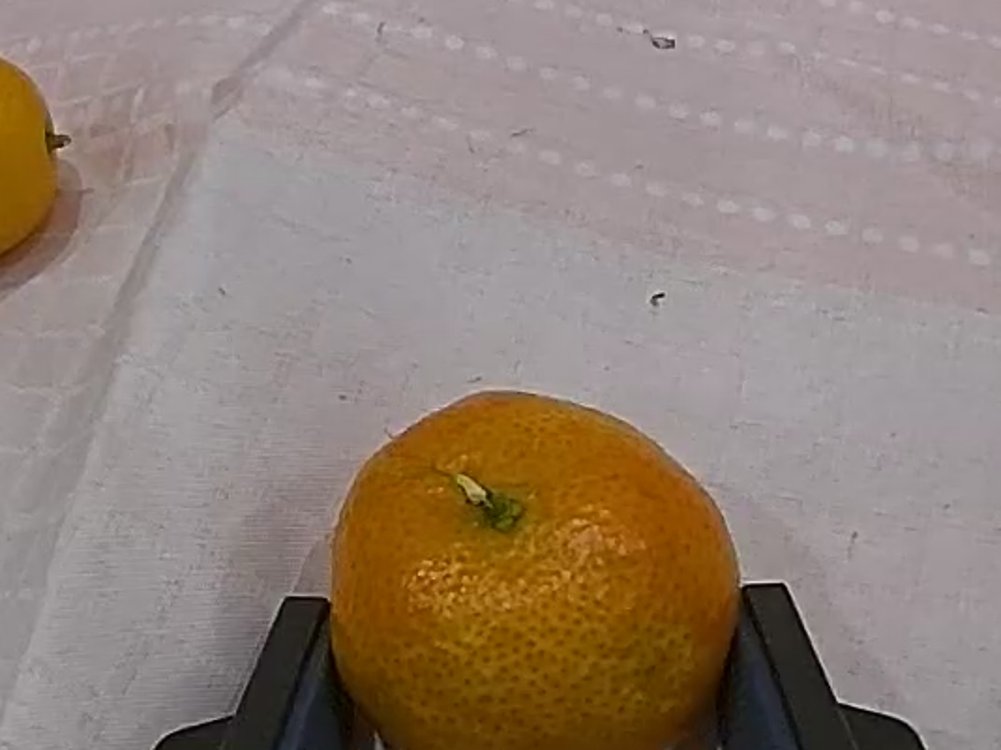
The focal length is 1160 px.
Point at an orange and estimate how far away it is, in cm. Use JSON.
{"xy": [535, 580], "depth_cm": 9.9}
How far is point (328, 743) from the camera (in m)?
0.10
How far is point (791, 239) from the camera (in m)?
0.16
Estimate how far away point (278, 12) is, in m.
0.20
